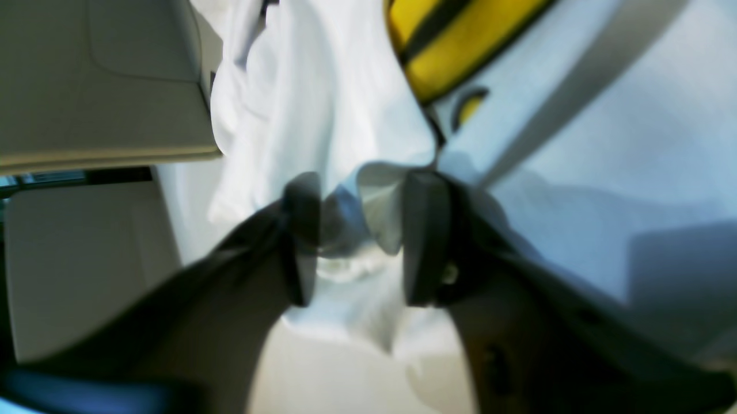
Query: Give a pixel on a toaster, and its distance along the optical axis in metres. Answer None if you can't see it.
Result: None
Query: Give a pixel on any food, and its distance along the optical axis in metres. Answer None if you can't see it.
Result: None
Query: Find a grey panel. Give the pixel, then the depth in metres. Answer None if you can't see it.
Result: 98,74, 0.322 meters
Query: Could you work out the distance between point 622,215 and point 589,28?
Result: About 0.043 meters
Query: Is the separation between point 530,18 and the camera under 0.19 meters?
Result: Yes
